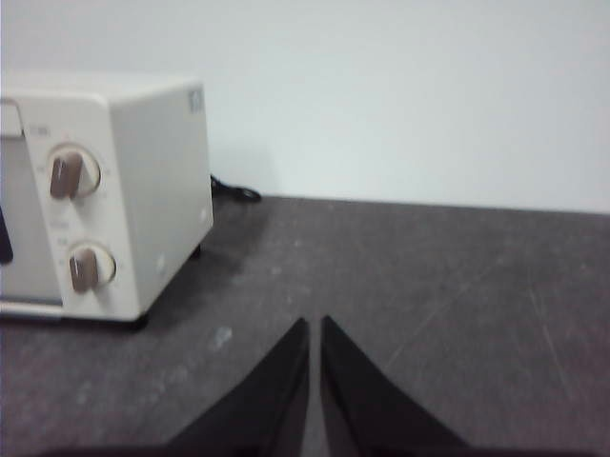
Operator: Find the real distance, not the image one, between point (476, 296) and point (446, 35).
Robot: about 391 mm
Operator: Find the real distance, not the image one, between point (368, 109) and point (493, 356).
Robot: about 432 mm
Operator: Find the real distance, not the image one, between point (108, 371) and point (154, 427).
Robot: about 73 mm
Operator: Under 700 mm from the camera, point (99, 185)? Reply YES or NO.
Robot: YES
Operator: How far away from the viewer does point (154, 427) sit?
Robot: about 286 mm
Operator: Pick the nearer of point (476, 296) and point (493, 356).
Robot: point (493, 356)
Operator: Is point (368, 109) less than 1000 mm from the camera? Reply YES or NO.
Robot: YES
Operator: Work out how far point (108, 371) is from the camera's viewpoint.
Robot: about 332 mm
